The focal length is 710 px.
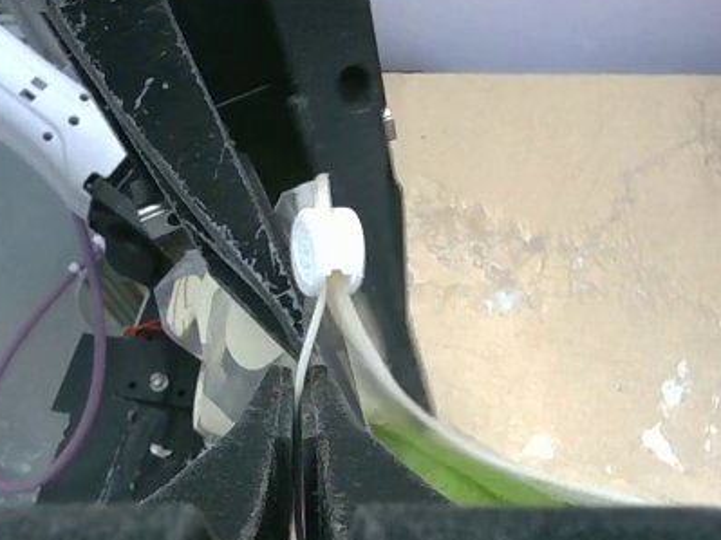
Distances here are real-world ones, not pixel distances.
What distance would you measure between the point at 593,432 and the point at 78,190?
0.350 m

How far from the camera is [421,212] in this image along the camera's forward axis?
0.567m

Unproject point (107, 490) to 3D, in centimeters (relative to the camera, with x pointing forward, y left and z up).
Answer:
(46.3, 17.2, -15.0)

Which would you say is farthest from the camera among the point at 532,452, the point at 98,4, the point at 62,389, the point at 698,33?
the point at 698,33

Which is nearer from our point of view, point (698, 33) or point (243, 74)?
point (243, 74)

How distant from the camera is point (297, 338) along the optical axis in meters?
0.161

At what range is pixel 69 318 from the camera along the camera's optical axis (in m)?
0.547

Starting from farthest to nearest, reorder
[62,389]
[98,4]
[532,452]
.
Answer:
[62,389] > [532,452] > [98,4]

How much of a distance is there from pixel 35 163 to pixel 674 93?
490 mm

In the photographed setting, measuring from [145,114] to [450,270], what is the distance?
40.6cm

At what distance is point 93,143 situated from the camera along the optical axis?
0.415 m

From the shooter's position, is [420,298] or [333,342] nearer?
[333,342]

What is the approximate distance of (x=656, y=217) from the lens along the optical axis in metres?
0.532

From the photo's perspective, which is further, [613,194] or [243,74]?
[613,194]

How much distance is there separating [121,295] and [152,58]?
1.433 feet

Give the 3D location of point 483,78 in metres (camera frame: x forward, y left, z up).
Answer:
(0.642, -0.107, 0.168)

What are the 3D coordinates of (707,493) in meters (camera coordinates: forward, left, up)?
(0.421, -0.201, -0.131)

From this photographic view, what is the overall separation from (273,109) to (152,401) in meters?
0.373

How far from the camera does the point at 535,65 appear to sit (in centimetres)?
66.8

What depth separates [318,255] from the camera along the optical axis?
5.06 inches

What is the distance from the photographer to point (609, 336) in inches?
19.08

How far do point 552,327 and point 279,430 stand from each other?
417 millimetres

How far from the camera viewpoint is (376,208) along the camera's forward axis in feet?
0.521
